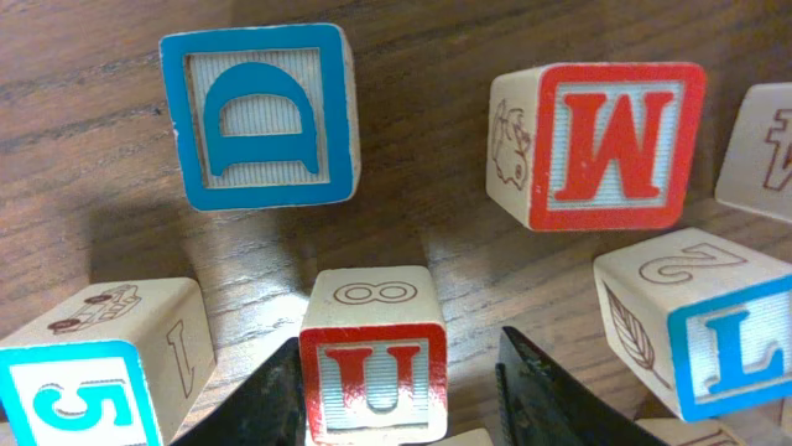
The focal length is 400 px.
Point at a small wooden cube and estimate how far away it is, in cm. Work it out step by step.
Position in the image: (373, 333)
Edge pixels: (301, 355), (446, 355)
Span in pixels = 446 - 301 = 145 px
True span ≈ 2.9 cm
Depth = focal length · true span / span in pixels = 400 · 2.9 / 145 = 8.0 cm
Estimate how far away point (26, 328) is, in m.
0.086
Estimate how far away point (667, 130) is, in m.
0.071
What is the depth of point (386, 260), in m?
0.109
